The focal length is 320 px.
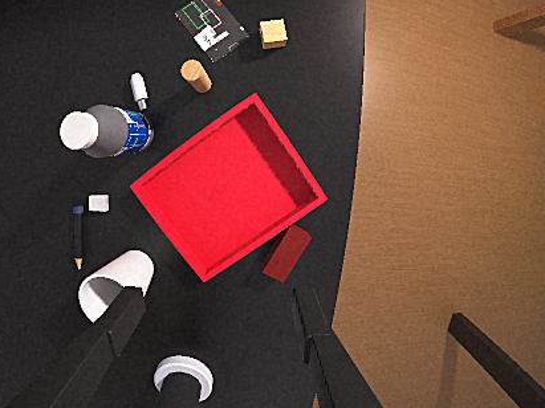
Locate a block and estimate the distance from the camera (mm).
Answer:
[285,252], 371 mm

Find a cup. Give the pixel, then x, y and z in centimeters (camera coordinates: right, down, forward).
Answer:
[106,289], at (-19.9, 10.3, 33.5)

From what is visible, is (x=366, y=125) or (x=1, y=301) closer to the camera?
(x=1, y=301)

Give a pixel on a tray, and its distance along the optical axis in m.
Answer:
(228, 188), 0.372 m

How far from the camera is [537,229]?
148.8 centimetres

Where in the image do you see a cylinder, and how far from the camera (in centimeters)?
(195,76), 27.3 centimeters

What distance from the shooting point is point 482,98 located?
1299 millimetres

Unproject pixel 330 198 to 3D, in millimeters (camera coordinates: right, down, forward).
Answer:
(72, -7, 388)

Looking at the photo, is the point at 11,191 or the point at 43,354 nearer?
the point at 11,191

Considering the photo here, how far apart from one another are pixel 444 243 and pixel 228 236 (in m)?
1.406

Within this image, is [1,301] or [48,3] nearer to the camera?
[48,3]

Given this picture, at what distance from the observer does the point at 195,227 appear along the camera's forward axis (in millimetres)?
378

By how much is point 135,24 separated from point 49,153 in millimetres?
203

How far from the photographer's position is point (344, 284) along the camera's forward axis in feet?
4.660

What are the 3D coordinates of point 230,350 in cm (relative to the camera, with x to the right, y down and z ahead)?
(-6.0, 21.2, 42.1)

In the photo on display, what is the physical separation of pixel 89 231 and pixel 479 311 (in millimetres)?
2006

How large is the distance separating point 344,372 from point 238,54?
0.354 m

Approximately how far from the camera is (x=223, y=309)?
40.6 centimetres

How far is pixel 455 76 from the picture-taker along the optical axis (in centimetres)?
126.7

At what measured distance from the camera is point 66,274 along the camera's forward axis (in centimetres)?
37.9

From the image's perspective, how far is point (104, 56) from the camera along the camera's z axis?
0.328 metres

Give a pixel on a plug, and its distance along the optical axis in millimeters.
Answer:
(139, 92), 329 millimeters

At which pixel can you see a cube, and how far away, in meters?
(272, 33), 0.318 meters
